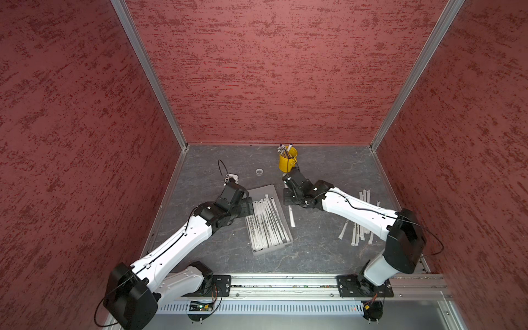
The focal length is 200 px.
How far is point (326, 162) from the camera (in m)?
1.15
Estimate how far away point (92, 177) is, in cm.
62.4
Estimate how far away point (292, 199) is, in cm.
73.5
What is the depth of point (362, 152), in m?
1.21
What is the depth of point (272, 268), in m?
0.80
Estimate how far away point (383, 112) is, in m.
1.09
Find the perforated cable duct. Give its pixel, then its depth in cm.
(178, 309), 71.4 cm
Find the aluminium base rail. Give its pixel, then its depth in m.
(407, 286), 0.773 m
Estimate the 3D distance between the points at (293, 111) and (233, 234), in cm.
68.7
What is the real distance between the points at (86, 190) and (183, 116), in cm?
61.8
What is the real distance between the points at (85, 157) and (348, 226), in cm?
101.5
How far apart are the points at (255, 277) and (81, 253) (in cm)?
57.1
